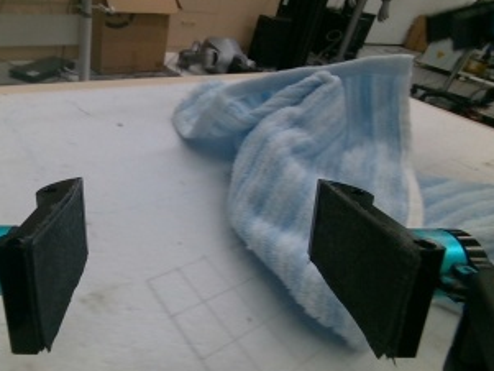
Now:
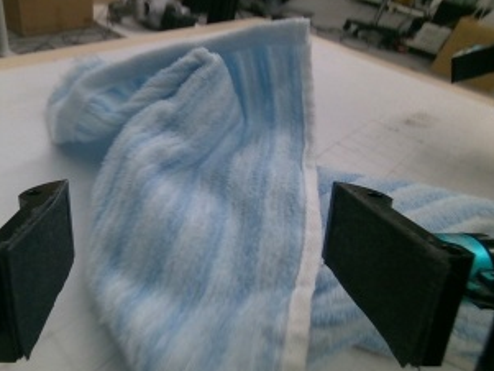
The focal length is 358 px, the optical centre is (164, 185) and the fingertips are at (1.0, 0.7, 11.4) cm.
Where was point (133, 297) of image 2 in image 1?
[274, 233]
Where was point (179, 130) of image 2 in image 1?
[305, 127]
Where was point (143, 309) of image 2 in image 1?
[282, 242]
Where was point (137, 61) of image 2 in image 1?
[268, 78]
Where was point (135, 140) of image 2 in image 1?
[272, 130]
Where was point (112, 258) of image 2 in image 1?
[255, 208]
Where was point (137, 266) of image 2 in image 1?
[276, 214]
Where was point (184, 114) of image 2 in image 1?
[310, 116]
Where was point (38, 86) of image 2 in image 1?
[162, 99]
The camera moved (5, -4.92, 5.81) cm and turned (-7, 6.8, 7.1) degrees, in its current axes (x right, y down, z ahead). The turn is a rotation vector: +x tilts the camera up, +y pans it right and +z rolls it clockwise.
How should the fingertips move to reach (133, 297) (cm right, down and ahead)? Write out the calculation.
Same point in image 1: (274, 233)
Lens distortion: small
Corrected for the turn = (274, 233) rotated by (7, -6.8, -7.1) degrees = (231, 177)
Parallax in y = 177 - 297 = -120 px
Pixels from centre = 177 - 185 = -8 px
Depth = (focal length * move down - pixels from centre * move ahead) / parallax = (358 * (-4.92) - (-8) * 5.81) / (-120) = (-1761.36 - (-46.48)) / (-120) = -1714.88 / (-120) = 14.3 cm
Right of the camera = (x - centre x) * depth / focal length = (133 - 164) * 14.3 / 358 = -1.2 cm
Down from the camera = (y - centre y) * depth / focal length = (297 - 185) * 14.3 / 358 = 4.5 cm
Offset = (right, down, depth) - fingertips = (-1.2, 4.5, 14.3) - (1.0, 0.7, 11.4) = (-2.2, 3.8, 2.9) cm
Would closing now pinch that exact spot? no
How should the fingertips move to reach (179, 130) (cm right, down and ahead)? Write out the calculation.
Same point in image 1: (305, 127)
Lens distortion: small
Corrected for the turn = (305, 127) rotated by (7, -6.8, -7.1) degrees = (251, 70)
Parallax in x = 251 - 179 = 72 px
Pixels from centre = 251 - 164 = 87 px
Depth = (focal length * move right - pixels from centre * move ahead) / parallax = (358 * 5 - 87 * 5.81) / 72 = (1790 - 505.47) / 72 = 1284.53 / 72 = 17.8 cm
Right of the camera = (x - centre x) * depth / focal length = (179 - 164) * 17.8 / 358 = 0.7 cm
Down from the camera = (y - centre y) * depth / focal length = (130 - 185) * 17.8 / 358 = -2.7 cm
Offset = (right, down, depth) - fingertips = (0.7, -2.7, 17.8) - (1.0, 0.7, 11.4) = (-0.3, -3.4, 6.4) cm
Would closing now pinch that exact spot? no
